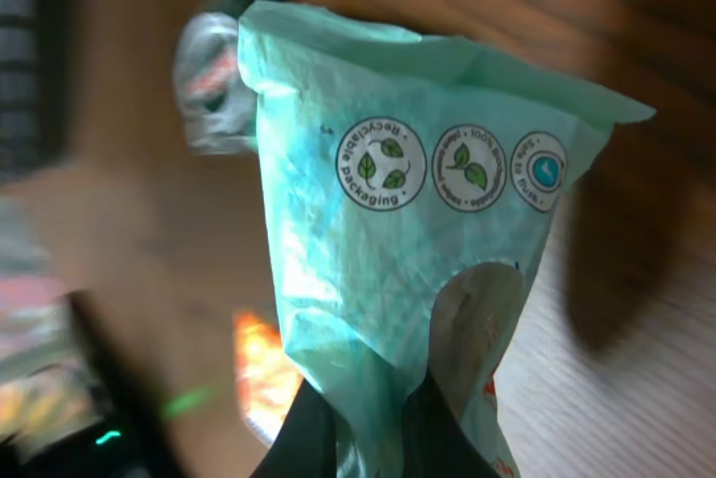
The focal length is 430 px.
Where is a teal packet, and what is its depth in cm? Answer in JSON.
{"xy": [430, 138], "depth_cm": 7.5}
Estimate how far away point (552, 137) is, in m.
0.081
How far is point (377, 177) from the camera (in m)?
0.074
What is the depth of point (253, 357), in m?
0.208
